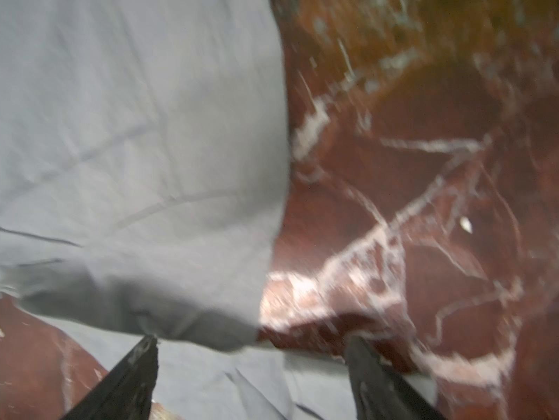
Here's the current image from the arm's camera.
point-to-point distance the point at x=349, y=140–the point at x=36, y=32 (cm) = 23.2
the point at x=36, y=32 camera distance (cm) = 14.8
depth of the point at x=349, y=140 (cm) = 16.2
